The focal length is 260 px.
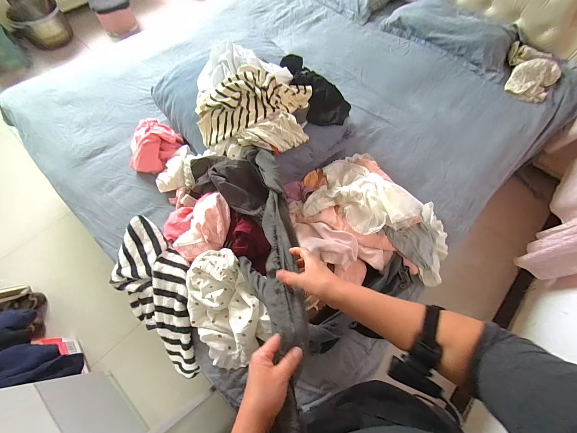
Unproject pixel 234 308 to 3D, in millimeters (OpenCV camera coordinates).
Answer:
(-163, 277, 798)

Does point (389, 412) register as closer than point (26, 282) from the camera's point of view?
Yes

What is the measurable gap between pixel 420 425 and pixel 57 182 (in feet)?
4.567

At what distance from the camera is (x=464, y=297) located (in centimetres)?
165.3

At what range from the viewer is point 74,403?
1023 mm

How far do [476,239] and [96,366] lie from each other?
85.51 inches

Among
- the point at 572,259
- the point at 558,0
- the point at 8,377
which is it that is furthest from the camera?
the point at 558,0

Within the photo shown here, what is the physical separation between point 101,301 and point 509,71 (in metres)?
2.446

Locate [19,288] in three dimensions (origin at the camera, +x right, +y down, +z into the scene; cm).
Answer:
(-131.7, 35.3, 129.1)

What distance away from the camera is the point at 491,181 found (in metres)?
1.151

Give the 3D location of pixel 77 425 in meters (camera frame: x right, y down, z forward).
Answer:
(-0.814, 0.807, 1.019)

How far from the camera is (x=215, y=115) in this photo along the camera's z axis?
0.917 metres

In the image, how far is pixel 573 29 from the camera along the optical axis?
1.337 metres

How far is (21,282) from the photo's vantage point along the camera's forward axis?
4.609ft

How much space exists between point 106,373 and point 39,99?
1.290 m

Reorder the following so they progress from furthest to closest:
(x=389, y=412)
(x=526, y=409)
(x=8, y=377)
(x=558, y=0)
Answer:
(x=558, y=0) → (x=8, y=377) → (x=389, y=412) → (x=526, y=409)

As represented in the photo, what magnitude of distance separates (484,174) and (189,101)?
50.30 inches

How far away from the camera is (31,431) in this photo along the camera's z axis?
725 mm

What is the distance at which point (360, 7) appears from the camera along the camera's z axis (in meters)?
1.566

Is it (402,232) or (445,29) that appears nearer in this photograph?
(402,232)

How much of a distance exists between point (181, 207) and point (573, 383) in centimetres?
98.2

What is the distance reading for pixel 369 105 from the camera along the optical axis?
1.290m

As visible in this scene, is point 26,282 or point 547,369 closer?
point 547,369
